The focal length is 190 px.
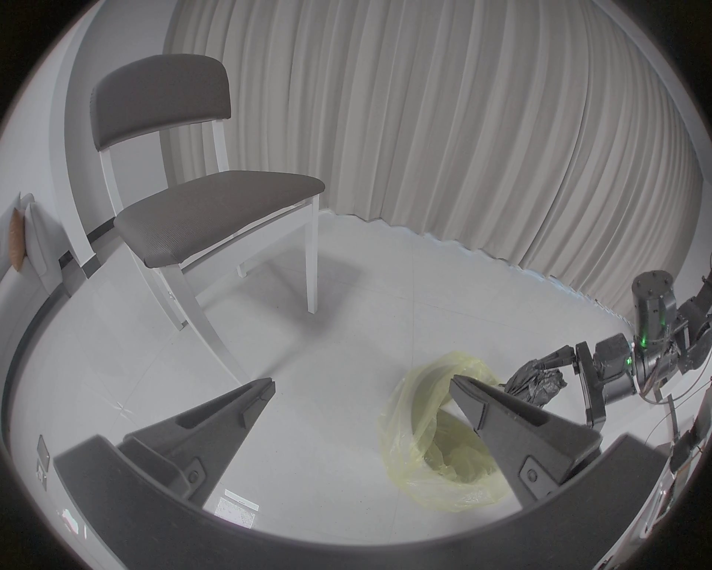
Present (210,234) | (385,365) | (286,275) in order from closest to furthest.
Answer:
(210,234) → (385,365) → (286,275)

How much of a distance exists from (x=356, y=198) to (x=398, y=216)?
0.310m

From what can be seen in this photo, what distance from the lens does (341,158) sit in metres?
1.065

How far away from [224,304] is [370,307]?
54.4 cm

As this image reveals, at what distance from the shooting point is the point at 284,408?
1.364ft

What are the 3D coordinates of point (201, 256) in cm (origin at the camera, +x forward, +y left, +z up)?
(20.6, 19.9, 3.8)

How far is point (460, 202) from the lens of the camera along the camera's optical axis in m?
1.059

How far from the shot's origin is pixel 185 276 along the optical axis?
0.190 m

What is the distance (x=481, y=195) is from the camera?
3.391ft

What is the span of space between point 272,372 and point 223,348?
0.231 metres

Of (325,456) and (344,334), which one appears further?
(344,334)

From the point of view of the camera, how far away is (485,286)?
0.934 metres

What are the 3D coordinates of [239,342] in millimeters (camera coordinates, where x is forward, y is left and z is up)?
(527, 359, -176)

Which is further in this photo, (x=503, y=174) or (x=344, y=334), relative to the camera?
(x=503, y=174)

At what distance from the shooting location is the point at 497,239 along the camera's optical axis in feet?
3.800

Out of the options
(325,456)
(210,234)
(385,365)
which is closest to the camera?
(210,234)

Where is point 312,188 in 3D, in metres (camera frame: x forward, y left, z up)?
(0.361, 0.087, 0.196)

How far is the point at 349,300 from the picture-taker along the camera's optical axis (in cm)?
73.3

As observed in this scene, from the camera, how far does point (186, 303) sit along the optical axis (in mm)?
200

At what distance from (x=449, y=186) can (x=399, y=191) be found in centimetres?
32.0

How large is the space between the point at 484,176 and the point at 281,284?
4.249 feet

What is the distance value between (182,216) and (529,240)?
1.628 meters

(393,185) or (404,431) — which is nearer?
(404,431)
